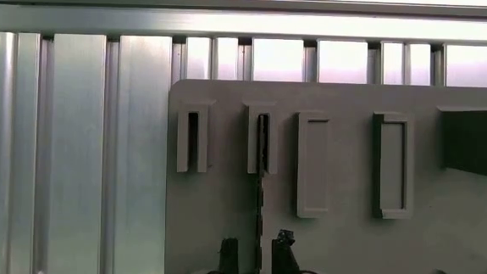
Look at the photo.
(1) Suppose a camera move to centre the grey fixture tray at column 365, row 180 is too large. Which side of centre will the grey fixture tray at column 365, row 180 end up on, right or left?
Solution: left
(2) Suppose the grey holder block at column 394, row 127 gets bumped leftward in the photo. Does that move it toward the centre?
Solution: yes
